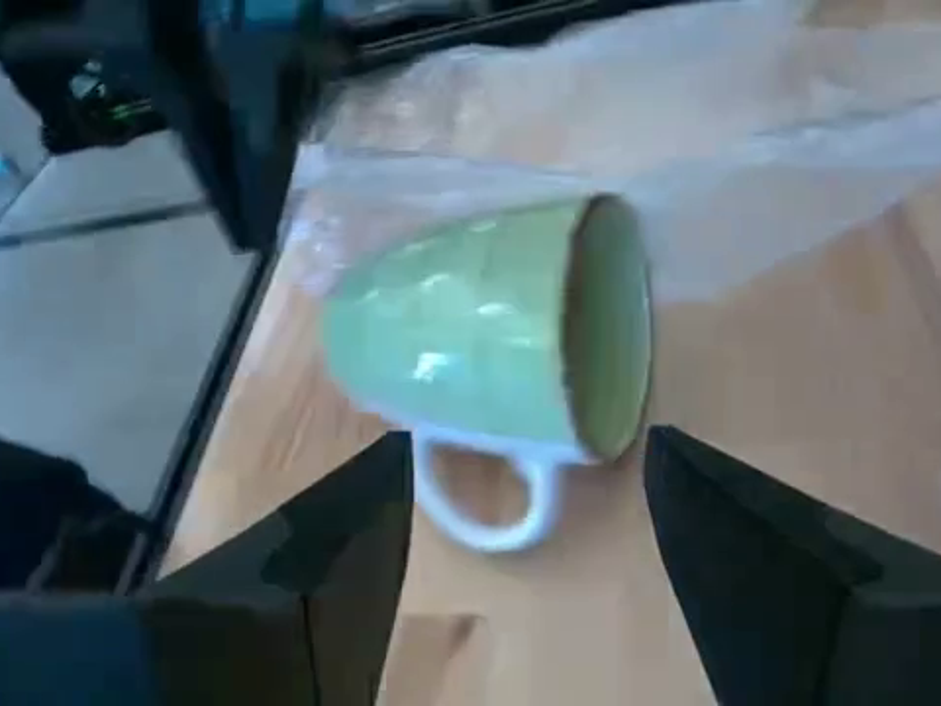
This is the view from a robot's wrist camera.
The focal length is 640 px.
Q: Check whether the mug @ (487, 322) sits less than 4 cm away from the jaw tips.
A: No
